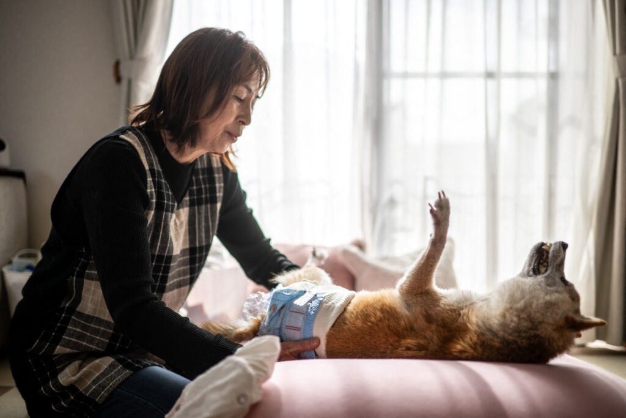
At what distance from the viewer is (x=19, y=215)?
237 centimetres

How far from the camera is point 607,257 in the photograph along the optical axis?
2438 mm

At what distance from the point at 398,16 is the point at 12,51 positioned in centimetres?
219

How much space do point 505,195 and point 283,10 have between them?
63.8 inches

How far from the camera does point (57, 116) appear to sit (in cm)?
256

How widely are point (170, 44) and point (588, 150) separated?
2.41 meters

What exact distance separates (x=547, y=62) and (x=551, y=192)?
2.34ft

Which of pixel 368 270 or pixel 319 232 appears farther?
pixel 319 232

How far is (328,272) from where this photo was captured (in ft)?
7.19

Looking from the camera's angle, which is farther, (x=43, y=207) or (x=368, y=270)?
(x=43, y=207)

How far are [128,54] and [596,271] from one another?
111 inches

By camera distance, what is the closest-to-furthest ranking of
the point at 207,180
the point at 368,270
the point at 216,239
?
the point at 207,180 < the point at 368,270 < the point at 216,239

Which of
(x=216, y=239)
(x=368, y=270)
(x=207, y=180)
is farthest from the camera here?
(x=216, y=239)

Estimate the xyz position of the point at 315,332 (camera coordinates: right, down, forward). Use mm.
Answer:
(6, 267, 963)

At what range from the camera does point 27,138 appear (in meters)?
2.55

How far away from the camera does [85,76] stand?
2.55 m

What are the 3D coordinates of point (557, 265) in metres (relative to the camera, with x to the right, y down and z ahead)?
(0.51, 0.12, 0.92)

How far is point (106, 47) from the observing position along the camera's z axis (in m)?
2.55

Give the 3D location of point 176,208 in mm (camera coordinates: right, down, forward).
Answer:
(-380, -2, 1239)

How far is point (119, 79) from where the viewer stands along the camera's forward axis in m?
2.53

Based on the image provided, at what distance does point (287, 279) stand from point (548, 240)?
6.27ft

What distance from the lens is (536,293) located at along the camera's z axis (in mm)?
871

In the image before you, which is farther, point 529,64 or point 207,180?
point 529,64
